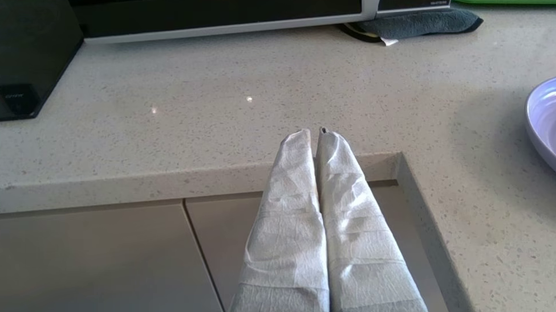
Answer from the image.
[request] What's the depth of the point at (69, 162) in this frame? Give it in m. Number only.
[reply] 0.363
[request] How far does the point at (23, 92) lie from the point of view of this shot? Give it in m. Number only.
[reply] 0.449
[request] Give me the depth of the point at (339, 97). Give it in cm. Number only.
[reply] 41.4
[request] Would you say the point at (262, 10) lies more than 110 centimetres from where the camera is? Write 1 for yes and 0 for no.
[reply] 0
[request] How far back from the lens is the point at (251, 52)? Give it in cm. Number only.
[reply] 49.7
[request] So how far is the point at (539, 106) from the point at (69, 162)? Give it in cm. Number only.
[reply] 47.1
